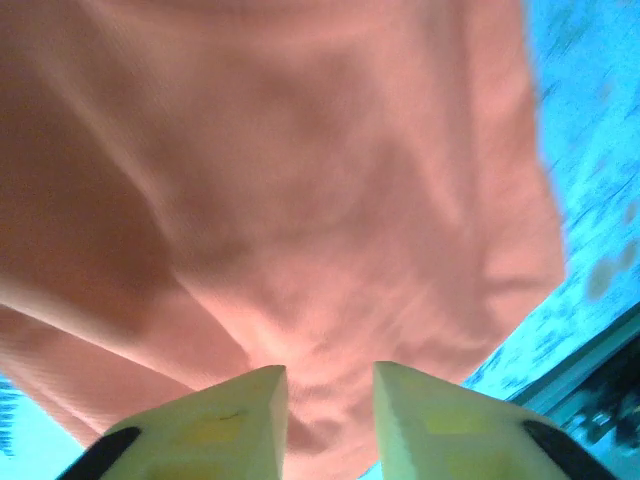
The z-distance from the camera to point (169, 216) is 5 inches.
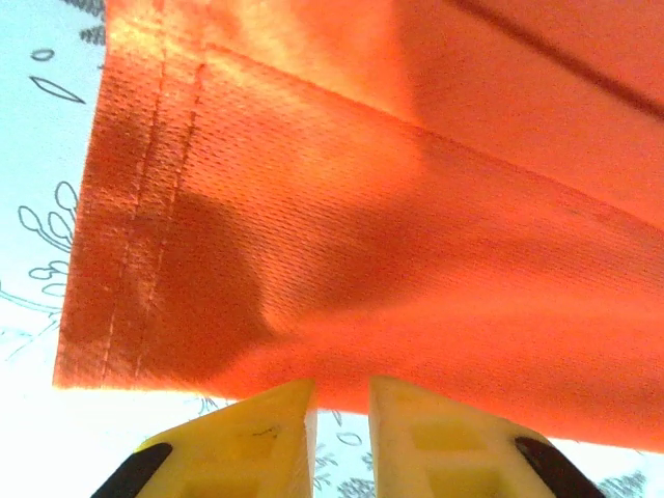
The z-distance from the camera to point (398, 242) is 4 inches.
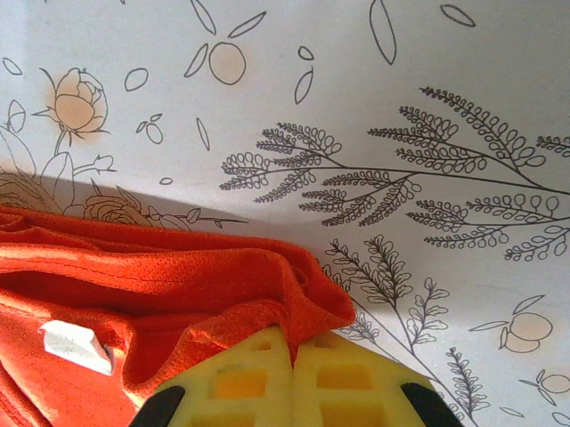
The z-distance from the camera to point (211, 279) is 4 inches.
